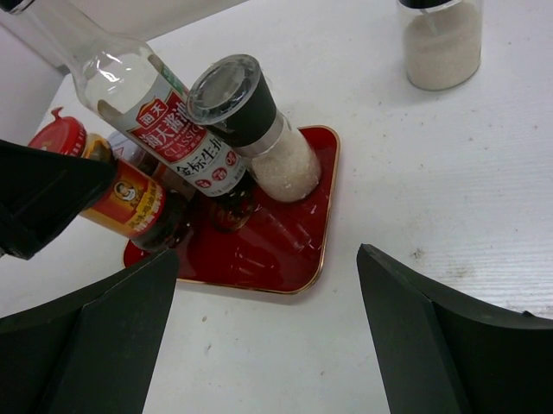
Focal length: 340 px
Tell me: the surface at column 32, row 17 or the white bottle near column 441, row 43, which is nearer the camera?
Pretty sure it's the surface at column 32, row 17.
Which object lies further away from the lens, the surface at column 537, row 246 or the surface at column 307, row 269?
The surface at column 307, row 269 is more distant.
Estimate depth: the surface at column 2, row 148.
Around 0.185 m.
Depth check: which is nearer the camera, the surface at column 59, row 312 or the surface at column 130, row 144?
Going with the surface at column 59, row 312.
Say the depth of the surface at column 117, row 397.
Roughly 0.093 m from the viewpoint.
